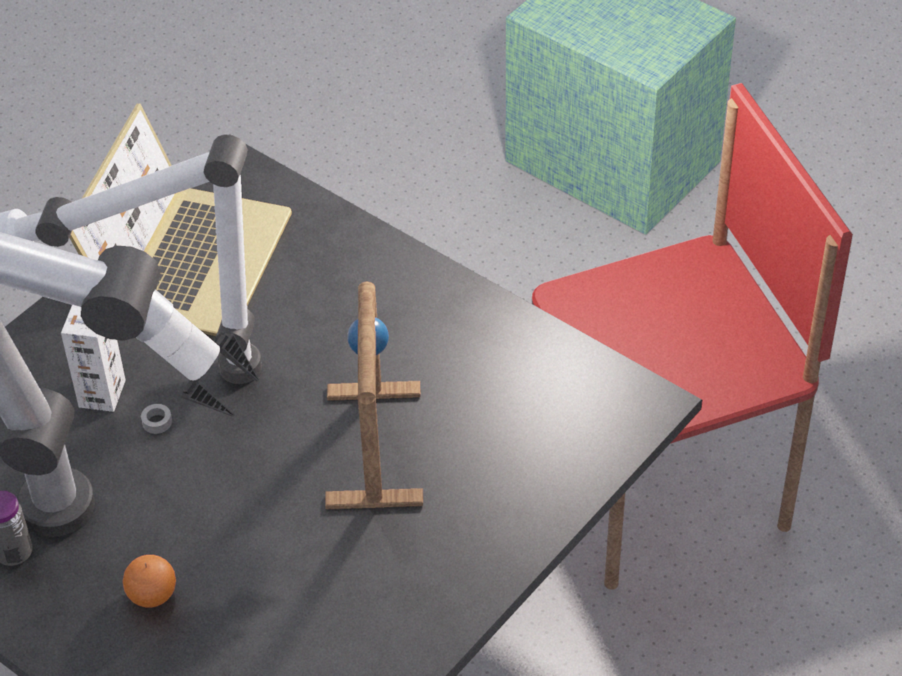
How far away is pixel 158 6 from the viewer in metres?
5.21

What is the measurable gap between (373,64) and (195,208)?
1.37 m

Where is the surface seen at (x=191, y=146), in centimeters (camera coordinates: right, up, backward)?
(-62.3, 45.9, -485.1)

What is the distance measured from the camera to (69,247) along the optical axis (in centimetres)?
463.1

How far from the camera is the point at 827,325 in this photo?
3595 mm

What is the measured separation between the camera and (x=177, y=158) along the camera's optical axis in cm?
482.3

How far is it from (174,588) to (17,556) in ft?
0.88

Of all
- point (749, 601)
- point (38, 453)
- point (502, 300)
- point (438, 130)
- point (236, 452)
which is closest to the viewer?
point (38, 453)

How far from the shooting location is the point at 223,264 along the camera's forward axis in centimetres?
329.7

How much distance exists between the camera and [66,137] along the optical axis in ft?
16.02

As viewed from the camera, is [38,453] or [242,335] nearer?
[38,453]

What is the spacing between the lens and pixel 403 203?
4.71 metres

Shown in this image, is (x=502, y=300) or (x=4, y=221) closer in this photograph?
(x=4, y=221)

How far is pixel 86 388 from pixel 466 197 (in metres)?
1.50

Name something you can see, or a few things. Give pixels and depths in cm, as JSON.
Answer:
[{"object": "box", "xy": [92, 364], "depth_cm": 337.7}]

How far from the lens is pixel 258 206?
12.387 ft

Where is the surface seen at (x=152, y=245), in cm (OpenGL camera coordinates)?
(-54.9, 16.9, -371.2)

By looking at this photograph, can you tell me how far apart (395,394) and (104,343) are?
1.635 feet
